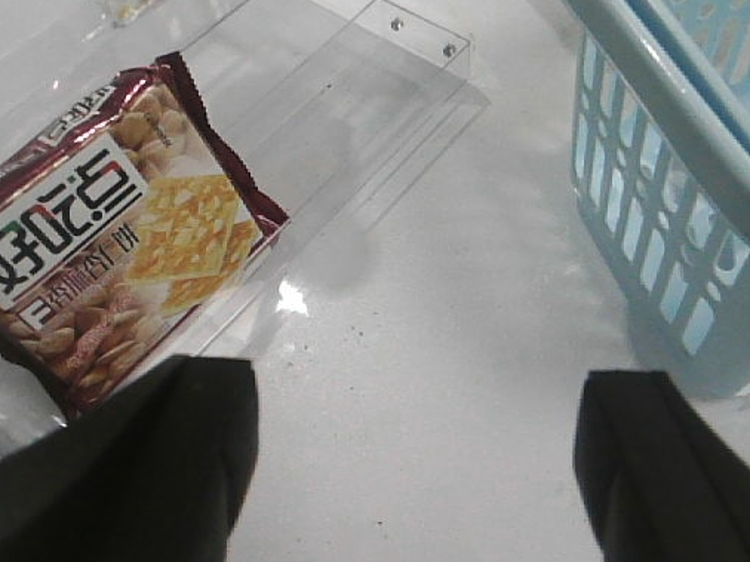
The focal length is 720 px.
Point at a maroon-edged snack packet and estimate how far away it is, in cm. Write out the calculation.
Location: (125, 215)
Opposite edges: (32, 139), (178, 325)
Apparent span = √((178 − 32)² + (325 − 139)²) = 236 px
Real span ≈ 11.1 cm
Depth = focal length × real span ÷ apparent span = 720 × 11.1 ÷ 236 = 33.9 cm
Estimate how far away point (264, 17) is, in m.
0.539
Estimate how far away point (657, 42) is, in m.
0.248
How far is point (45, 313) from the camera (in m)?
0.319
